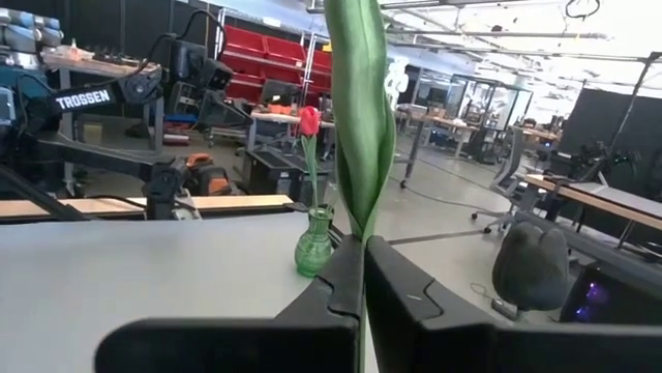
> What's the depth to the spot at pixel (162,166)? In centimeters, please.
69.0cm
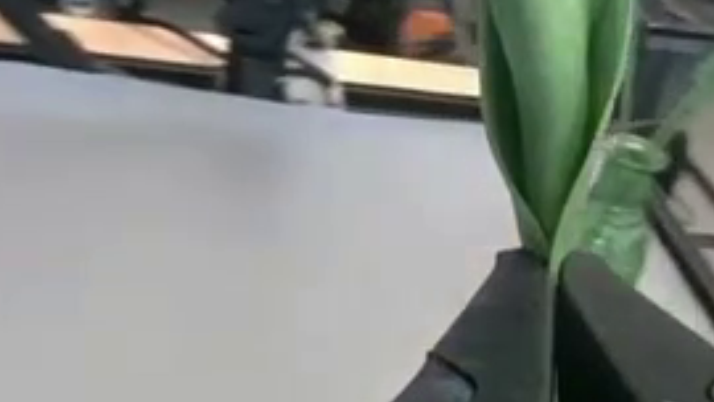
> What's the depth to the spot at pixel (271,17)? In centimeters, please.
74.6cm
